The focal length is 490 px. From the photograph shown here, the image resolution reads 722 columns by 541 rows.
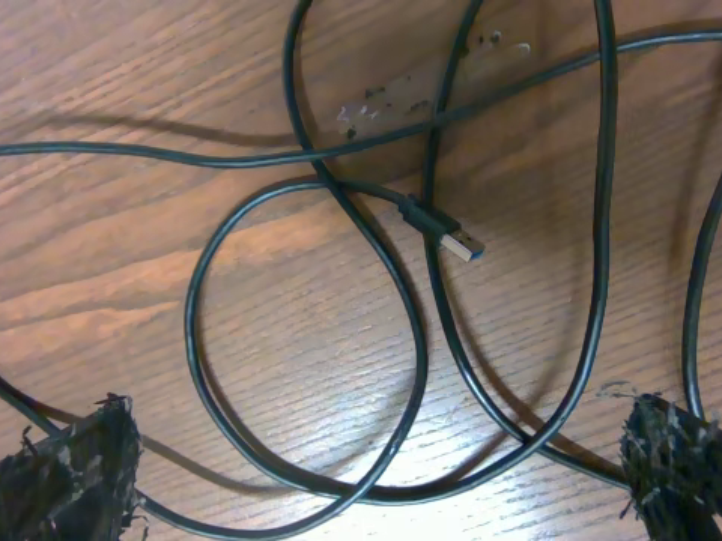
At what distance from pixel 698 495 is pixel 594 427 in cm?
12.1

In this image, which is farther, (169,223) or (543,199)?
(169,223)

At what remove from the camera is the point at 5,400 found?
235mm

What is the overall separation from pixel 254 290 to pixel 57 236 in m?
0.101

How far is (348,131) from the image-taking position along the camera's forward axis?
0.664ft

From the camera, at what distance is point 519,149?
0.190 metres

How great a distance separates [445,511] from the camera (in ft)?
0.644

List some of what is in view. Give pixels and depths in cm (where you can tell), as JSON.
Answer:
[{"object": "strands", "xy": [597, 179]}, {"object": "small plug", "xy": [448, 233], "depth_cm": 18.1}]

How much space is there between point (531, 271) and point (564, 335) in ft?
0.092

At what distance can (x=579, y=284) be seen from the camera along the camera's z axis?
18.6 centimetres

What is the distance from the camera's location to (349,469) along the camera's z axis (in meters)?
0.204

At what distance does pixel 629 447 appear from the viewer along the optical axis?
0.093 meters

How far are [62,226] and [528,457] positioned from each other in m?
0.229

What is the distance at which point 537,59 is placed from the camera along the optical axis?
0.616ft

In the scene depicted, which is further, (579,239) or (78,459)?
(579,239)

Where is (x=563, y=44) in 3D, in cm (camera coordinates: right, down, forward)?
(7.8, -8.8, 18.6)

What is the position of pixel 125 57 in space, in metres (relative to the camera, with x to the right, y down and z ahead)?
(-0.107, -0.097, 0.222)

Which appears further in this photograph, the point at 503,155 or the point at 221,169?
the point at 221,169
